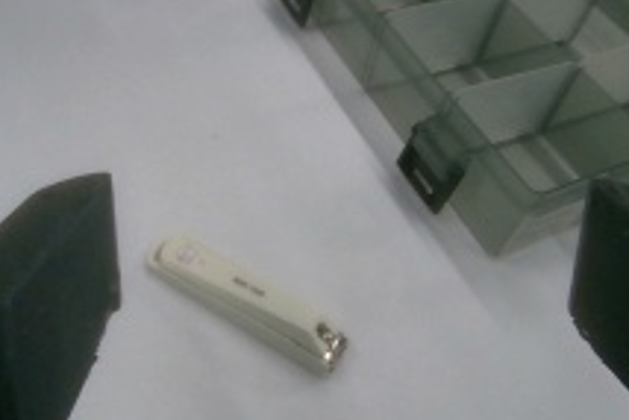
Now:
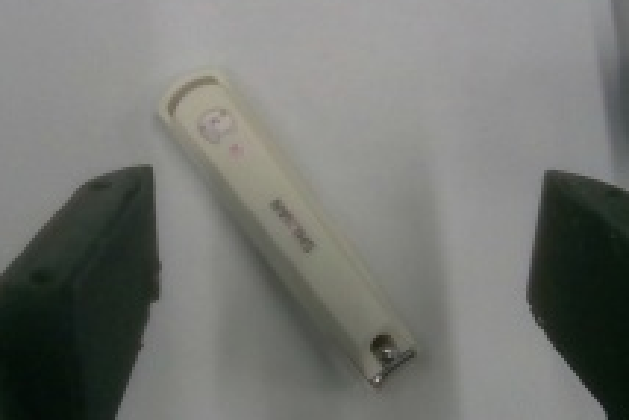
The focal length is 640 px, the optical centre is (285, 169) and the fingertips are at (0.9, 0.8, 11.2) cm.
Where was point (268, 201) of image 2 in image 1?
[230, 279]
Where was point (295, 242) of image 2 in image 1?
[252, 293]
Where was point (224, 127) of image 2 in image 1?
[192, 253]
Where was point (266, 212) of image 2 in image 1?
[229, 284]
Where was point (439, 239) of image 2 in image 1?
[334, 285]
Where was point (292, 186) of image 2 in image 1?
[241, 271]
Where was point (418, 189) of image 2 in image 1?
[312, 264]
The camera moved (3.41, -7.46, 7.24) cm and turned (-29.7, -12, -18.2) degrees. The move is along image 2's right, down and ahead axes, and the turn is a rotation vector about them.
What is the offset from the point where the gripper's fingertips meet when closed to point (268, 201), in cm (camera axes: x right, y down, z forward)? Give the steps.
Match in image 1: (230, 279)
Lens distortion: small
Corrected for the turn = (230, 279) rotated by (29.7, 12, 18.2) degrees = (388, -61)
Disparity in y = -61 - 201 = -262 px
Pixels from centre = -61 - 169 = -230 px
Depth = (focal length · move down - pixels from centre · move ahead) / disparity = (640 · (-7.46) - (-230) · 7.24) / (-262) = (-4774.4 - (-1665.2)) / (-262) = -3109.2 / (-262) = 11.9 cm
Right of the camera = (x - centre x) · depth / focal length = (268 - 285) · 11.9 / 640 = -0.3 cm
Down from the camera = (y - centre y) · depth / focal length = (201 - 169) · 11.9 / 640 = 0.6 cm
Offset = (right, down, depth) - fingertips = (-0.3, 0.6, 11.9) - (0.9, 0.8, 11.2) = (-1.2, -0.2, 0.7) cm
Between the fingers? maybe
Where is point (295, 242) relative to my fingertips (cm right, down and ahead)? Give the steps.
Match in image 1: (252, 293)
Lens distortion: small
Corrected for the turn = (252, 293) rotated by (29.7, 12, 18.2) degrees = (405, -39)
Disparity in y = -39 - 242 = -281 px
Pixels from centre = -39 - 169 = -208 px
Depth = (focal length · move down - pixels from centre · move ahead) / disparity = (640 · (-7.46) - (-208) · 7.24) / (-281) = (-4774.4 - (-1505.92)) / (-281) = -3268.48 / (-281) = 11.6 cm
Right of the camera = (x - centre x) · depth / focal length = (295 - 285) · 11.6 / 640 = 0.2 cm
Down from the camera = (y - centre y) · depth / focal length = (242 - 169) · 11.6 / 640 = 1.3 cm
Offset = (right, down, depth) - fingertips = (0.2, 1.3, 11.6) - (0.9, 0.8, 11.2) = (-0.7, 0.5, 0.4) cm
Between the fingers? yes
